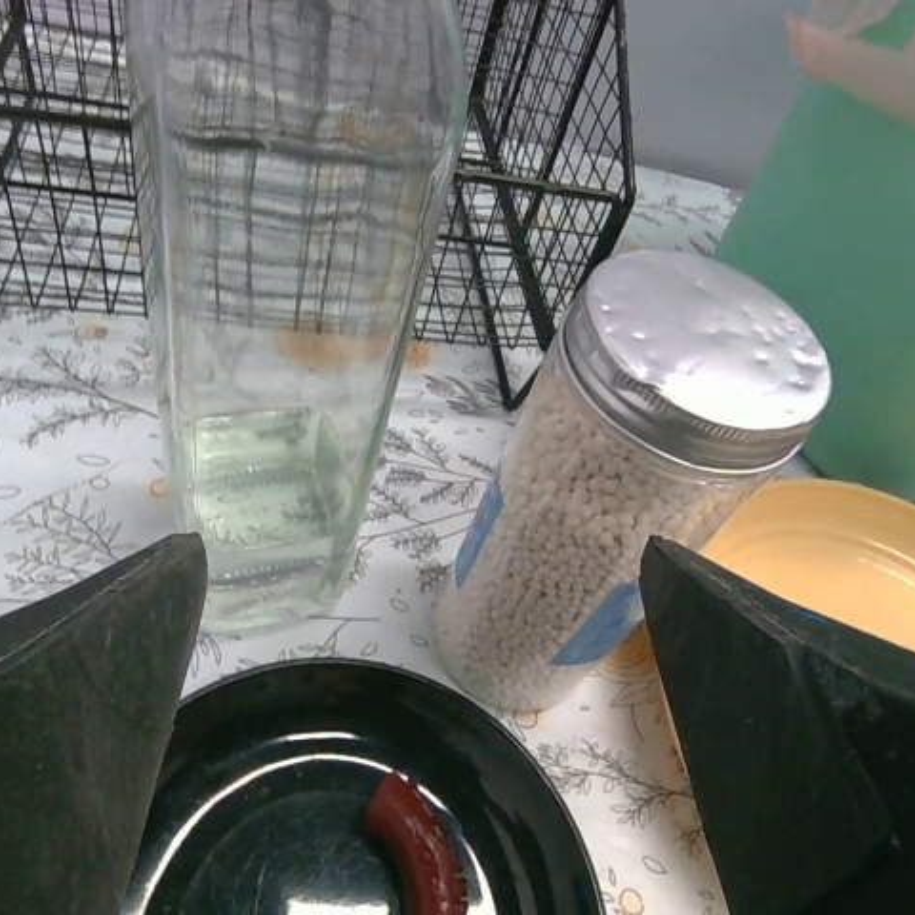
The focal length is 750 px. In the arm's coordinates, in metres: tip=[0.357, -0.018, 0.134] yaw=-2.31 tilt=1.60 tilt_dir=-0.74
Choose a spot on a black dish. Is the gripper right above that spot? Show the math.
Black dish: at (279, 753)
Spot straight below the gripper: (348, 749)
Gap right in the picture: about -0.021 m
Gap up in the picture: about -0.003 m
Picture right, in the arm's axes = (cos(yaw), sin(yaw)) = (cos(-2.31), sin(-2.31)) = (-0.674, -0.739)
Picture up, in the arm's axes = (-sin(yaw), cos(yaw)) = (0.739, -0.674)
Move = gap right * picture right + gap up * picture up = -0.021 * (-0.674, -0.739) + (-0.003) * (0.739, -0.674) = (0.012, 0.018) m
New position = tip + move = (0.357, -0.018) + (0.012, 0.018) = (0.369, 0.000) m
Distance to move = sqrt(0.012^2 + 0.018^2) = 0.022 m
Lined up (within 0.02 m)? 0.022 >= 0.02, so no
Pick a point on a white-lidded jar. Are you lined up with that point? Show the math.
White-lidded jar: at (681, 386)
Spot straight below the gripper: (348, 749)
Gap right in the picture: about 0.043 m
Gap up in the picture: about 0.023 m
Picture right, in the arm's axes = (cos(yaw), sin(yaw)) = (cos(-2.31), sin(-2.31)) = (-0.674, -0.739)
Picture up, in the arm's axes = (-sin(yaw), cos(yaw)) = (0.739, -0.674)
Move = gap right * picture right + gap up * picture up = 0.043 * (-0.674, -0.739) + 0.023 * (0.739, -0.674) = (-0.012, -0.047) m
New position = tip + move = (0.357, -0.018) + (-0.012, -0.047) = (0.345, -0.065) m
Distance to move = sqrt((-0.012)^2 + (-0.047)^2) = 0.049 m
Lined up (within 0.02 m)? 0.049 >= 0.02, so no
